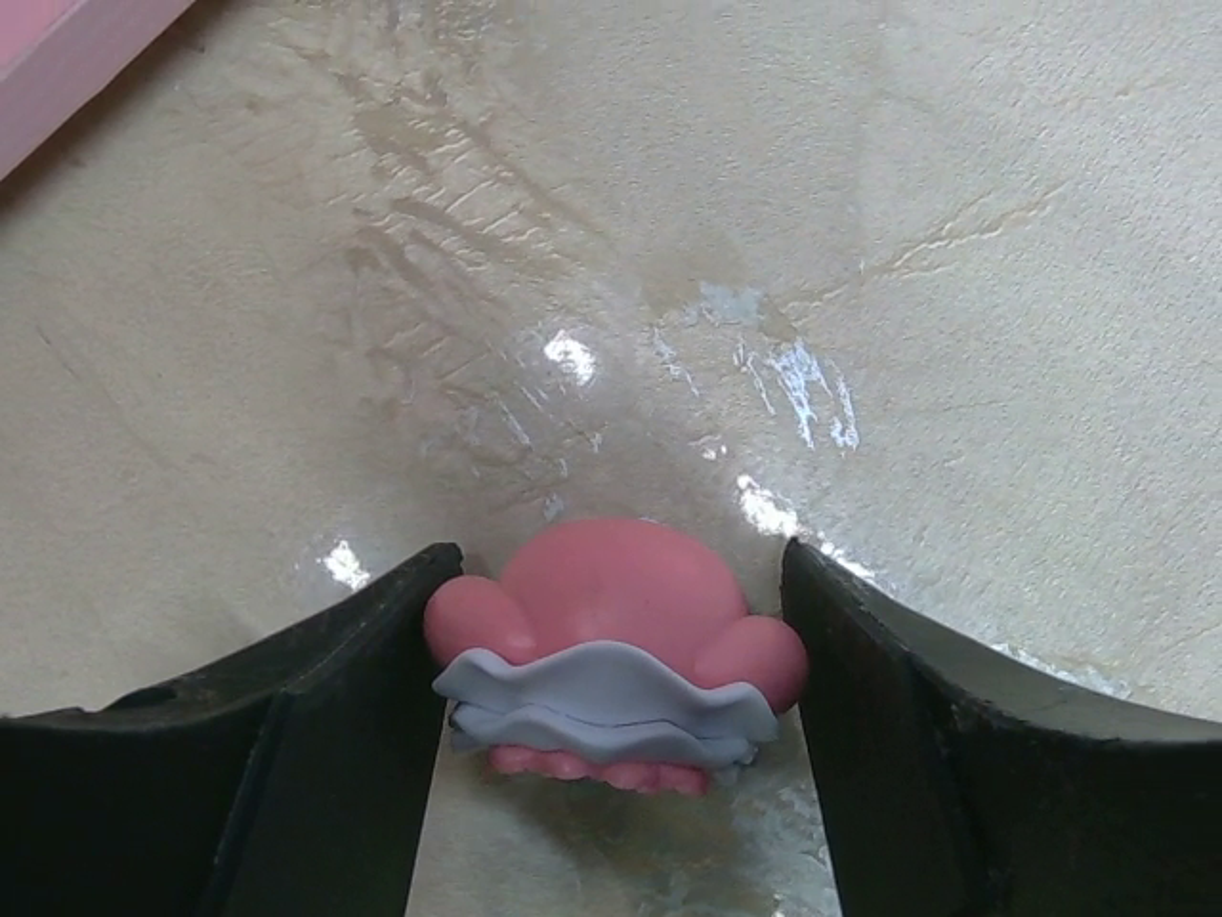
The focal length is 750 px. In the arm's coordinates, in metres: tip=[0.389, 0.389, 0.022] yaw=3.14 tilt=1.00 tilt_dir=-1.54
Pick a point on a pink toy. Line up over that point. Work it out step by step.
Pink toy: pixel (608, 640)
Going straight down, the gripper lands at: (619, 560)
Offset right in the picture ≈ 0.002 m
Offset up in the picture ≈ -0.011 m
Picture right, in the arm's axes = (cos(yaw), sin(yaw)) = (cos(3.14), sin(3.14)) = (-1.000, 0.002)
Picture up, in the arm's axes = (-sin(yaw), cos(yaw)) = (-0.002, -1.000)
Move = offset right · picture right + offset up · picture up = 0.002 · (-1.000, 0.002) + (-0.011) · (-0.002, -1.000) = (-0.002, 0.011) m
Target = tip + move = (0.389, 0.389) + (-0.002, 0.011) = (0.387, 0.400) m
Distance to move = √((-0.002)² + 0.011²) = 0.011 m
Lined up already (within 0.02 m)? 0.011 < 0.02, so yes
